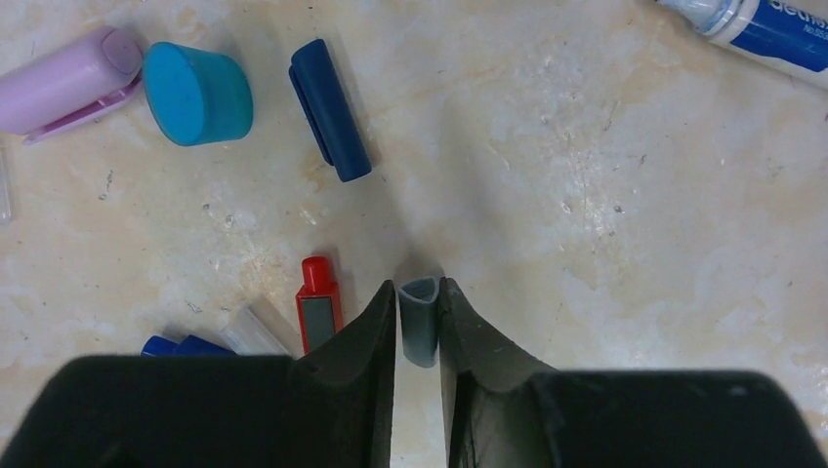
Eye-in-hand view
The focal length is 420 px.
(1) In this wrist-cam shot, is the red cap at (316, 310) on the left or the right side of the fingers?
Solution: left
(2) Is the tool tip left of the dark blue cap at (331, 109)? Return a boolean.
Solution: False
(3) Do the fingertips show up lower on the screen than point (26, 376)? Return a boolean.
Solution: False
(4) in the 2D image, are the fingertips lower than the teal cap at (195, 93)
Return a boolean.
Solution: True
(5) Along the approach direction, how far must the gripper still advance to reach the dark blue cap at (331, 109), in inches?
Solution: 1.1
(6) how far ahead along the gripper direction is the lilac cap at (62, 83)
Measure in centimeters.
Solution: 2.4
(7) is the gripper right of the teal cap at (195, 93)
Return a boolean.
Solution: True
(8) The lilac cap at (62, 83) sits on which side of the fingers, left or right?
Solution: left
